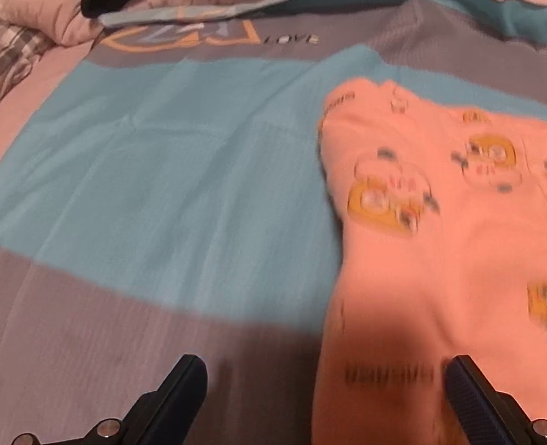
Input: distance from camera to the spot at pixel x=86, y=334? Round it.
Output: 0.16 m
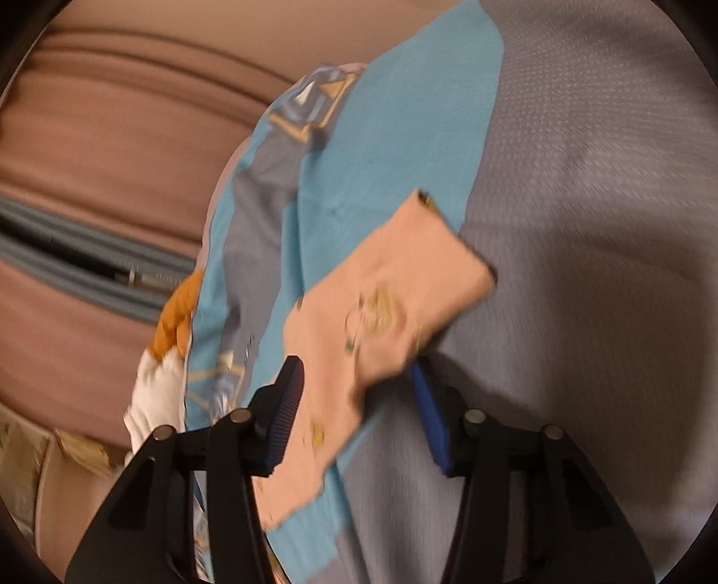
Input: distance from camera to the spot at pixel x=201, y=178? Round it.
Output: 0.92 m
